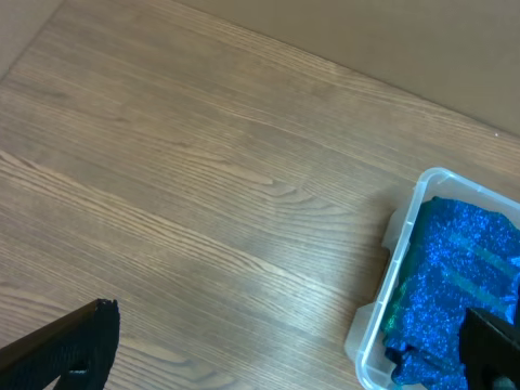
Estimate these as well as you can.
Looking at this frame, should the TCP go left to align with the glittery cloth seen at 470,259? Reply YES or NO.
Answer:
NO.
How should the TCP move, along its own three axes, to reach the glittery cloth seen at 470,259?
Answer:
Right 22.0cm, down 18.1cm, forward 27.5cm.
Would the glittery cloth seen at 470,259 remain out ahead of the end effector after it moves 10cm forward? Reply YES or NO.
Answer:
YES.
